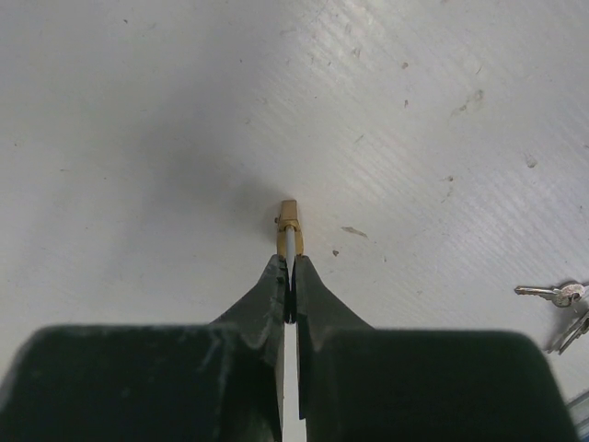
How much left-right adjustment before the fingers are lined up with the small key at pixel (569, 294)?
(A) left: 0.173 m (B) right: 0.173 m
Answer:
B
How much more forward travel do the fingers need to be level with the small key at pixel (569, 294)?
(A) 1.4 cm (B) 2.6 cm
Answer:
B
